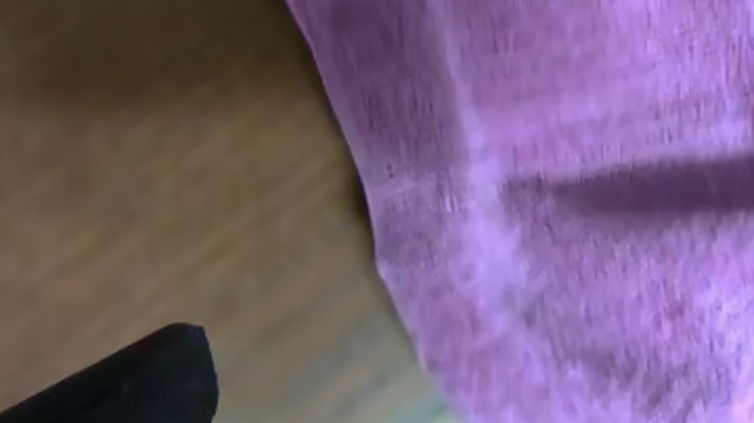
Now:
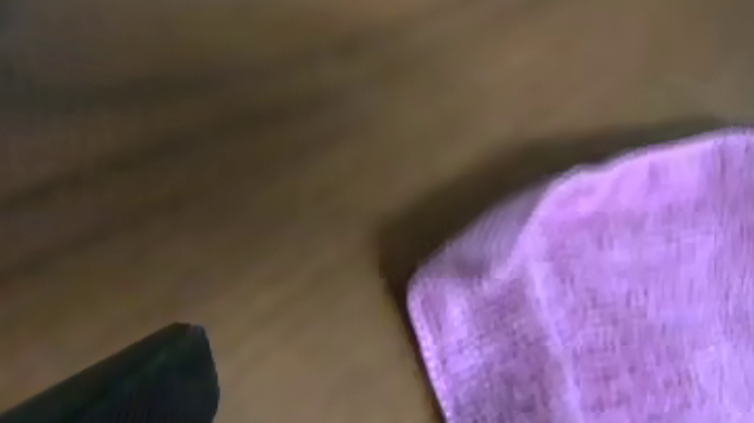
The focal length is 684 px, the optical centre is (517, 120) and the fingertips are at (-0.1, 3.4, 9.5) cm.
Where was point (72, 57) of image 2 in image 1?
out of view
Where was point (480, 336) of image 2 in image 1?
out of view
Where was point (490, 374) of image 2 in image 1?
[356, 12]
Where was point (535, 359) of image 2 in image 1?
out of view
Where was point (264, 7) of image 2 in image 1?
out of view
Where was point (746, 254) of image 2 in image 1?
out of view
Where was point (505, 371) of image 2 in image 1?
[372, 9]
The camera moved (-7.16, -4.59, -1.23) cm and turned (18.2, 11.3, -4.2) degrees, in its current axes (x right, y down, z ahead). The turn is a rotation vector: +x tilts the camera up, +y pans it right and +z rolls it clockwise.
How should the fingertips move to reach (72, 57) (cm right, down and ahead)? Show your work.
In image 1: out of view, so can't triangulate
Estimated depth ≈ 16.8 cm
Right of the camera ≈ -11.1 cm
Down from the camera ≈ -1.6 cm
From the fingertips = (right, down, depth) − fingertips = (-11.1, -1.6, 16.8) − (-0.1, 3.4, 9.5) = (-11.0, -5.0, 7.3) cm
Is that point where the fingertips would close? no
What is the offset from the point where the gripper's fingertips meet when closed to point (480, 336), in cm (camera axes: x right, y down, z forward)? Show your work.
In image 1: out of view, so can't triangulate
Estimated depth ≈ 18.6 cm
Right of the camera = (x − centre x) × depth ÷ focal length = (480 − 517) × 18.6 ÷ 684 = -1.0 cm
Down from the camera = (y − centre y) × depth ÷ focal length = (336 − 120) × 18.6 ÷ 684 = 5.9 cm
From the fingertips = (right, down, depth) − fingertips = (-1.0, 5.9, 18.6) − (-0.1, 3.4, 9.5) = (-0.9, 2.5, 9.1) cm
Is that point where the fingertips would close? no
